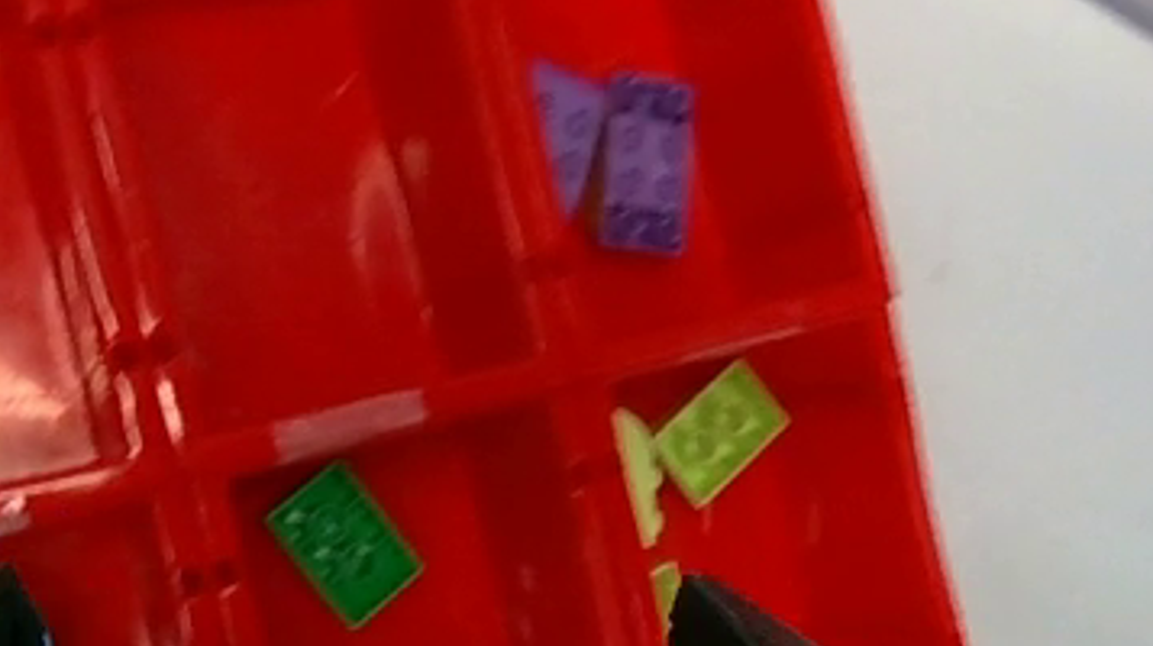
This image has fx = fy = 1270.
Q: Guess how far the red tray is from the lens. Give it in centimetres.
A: about 41.8 cm
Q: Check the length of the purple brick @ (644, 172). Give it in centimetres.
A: about 6.2 cm
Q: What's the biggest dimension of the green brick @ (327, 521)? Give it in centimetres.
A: about 4.6 cm
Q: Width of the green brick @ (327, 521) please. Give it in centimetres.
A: about 3.1 cm
